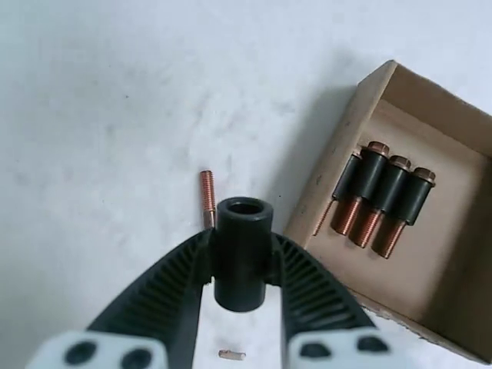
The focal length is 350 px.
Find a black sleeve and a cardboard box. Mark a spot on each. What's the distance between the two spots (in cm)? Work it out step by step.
Black sleeve: pixel (243, 266), depth ≈ 12.1 cm
Cardboard box: pixel (453, 147), depth ≈ 28.1 cm
Difference across the image ≈ 17.5 cm
Depth difference = 28.1 − 12.1 = 16.0 cm
Total distance = √(difference across the image² + depth difference²) = √(17.5² + 16.0²) = 23.7 cm
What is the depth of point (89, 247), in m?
0.247
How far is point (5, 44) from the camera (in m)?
0.244
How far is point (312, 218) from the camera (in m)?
0.218
